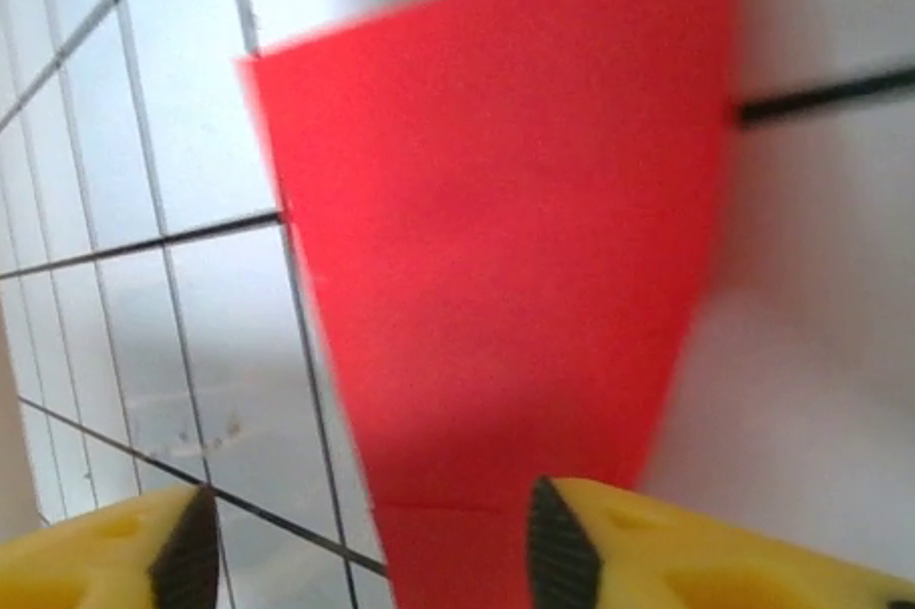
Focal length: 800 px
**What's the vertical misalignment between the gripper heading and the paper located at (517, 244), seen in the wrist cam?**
Up: 0.8 cm

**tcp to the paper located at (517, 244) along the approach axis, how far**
5.7 cm

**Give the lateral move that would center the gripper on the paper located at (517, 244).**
Right: 2.6 cm

